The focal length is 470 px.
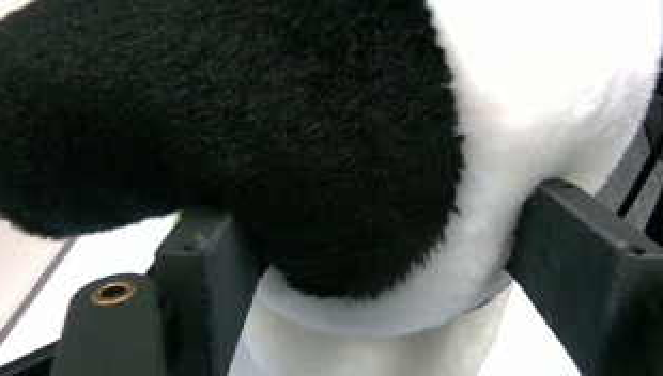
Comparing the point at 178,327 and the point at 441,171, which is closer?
the point at 178,327

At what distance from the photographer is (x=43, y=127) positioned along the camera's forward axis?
0.092 meters

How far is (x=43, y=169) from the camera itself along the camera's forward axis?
9.6 cm

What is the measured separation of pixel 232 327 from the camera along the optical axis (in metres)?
0.081

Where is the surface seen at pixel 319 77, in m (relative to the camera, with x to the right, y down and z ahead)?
(-0.002, -0.022, 0.091)

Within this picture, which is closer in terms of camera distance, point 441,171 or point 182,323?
point 182,323

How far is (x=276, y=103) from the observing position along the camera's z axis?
9.1 centimetres

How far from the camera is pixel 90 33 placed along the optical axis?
0.090 meters

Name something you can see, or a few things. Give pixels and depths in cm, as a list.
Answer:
- plush toy (490,129): 9.7 cm

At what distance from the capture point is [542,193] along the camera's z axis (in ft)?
0.286

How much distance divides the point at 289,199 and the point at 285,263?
0.013 meters

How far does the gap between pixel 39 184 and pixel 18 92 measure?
0.76 inches

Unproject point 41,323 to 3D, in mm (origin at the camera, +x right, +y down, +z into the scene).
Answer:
(-158, 74, 260)

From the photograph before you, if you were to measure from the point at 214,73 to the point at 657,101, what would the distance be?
1552 mm

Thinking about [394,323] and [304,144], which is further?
[394,323]

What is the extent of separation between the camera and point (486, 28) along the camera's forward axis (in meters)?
0.092

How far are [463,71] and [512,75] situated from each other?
0.010 metres

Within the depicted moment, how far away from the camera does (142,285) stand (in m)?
0.069
